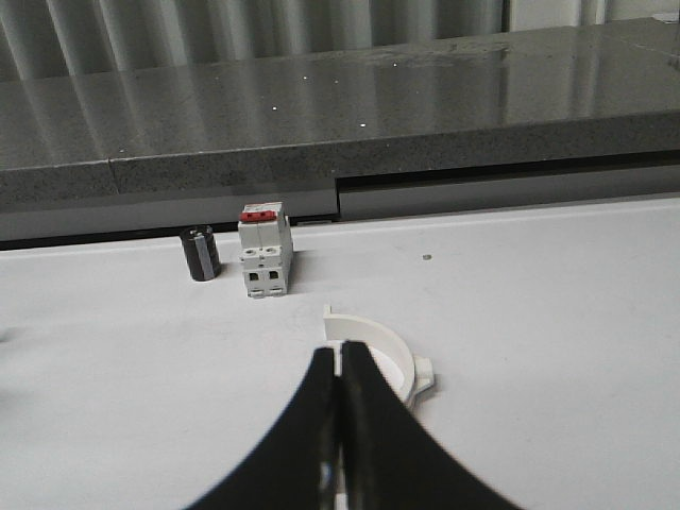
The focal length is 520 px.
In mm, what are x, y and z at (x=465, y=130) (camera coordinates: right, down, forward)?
(130, -113, 528)

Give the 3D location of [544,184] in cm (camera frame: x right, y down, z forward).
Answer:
(22.2, -6.2, 56.2)

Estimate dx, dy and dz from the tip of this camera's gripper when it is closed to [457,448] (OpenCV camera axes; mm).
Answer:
(67, 88, 190)

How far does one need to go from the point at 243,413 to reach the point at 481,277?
0.23m

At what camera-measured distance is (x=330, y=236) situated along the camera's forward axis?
55.2 centimetres

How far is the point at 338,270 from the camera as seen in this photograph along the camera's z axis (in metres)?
0.49

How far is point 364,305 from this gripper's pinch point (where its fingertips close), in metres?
0.33

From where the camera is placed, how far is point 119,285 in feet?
1.67

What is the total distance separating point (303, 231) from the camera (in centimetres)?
56.8

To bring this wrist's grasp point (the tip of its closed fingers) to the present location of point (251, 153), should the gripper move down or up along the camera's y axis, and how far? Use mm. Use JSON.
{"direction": "up", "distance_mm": 124}

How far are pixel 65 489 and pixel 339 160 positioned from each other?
1.203 feet

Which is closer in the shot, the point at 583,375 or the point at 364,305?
the point at 583,375

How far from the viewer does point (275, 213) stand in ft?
1.49

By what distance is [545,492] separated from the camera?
0.28m

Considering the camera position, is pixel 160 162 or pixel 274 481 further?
pixel 160 162

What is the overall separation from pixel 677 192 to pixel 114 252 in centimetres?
60.6

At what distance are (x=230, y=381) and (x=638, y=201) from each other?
45.2 cm

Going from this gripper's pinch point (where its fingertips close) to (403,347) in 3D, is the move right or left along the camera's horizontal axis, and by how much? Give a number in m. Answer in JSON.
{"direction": "right", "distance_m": 0.043}

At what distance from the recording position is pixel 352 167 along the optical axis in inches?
21.57

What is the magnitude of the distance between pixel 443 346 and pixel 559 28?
0.90m

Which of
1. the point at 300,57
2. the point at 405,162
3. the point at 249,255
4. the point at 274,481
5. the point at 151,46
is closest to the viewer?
the point at 274,481

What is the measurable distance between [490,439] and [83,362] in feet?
1.00

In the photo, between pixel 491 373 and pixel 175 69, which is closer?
pixel 491 373

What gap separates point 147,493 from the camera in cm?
30.2

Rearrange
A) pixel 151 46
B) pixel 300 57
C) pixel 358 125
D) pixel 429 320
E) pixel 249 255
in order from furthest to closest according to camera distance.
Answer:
1. pixel 151 46
2. pixel 300 57
3. pixel 358 125
4. pixel 249 255
5. pixel 429 320

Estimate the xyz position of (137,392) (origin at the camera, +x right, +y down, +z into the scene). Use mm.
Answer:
(-142, 107, 375)

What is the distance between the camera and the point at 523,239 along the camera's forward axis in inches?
19.96
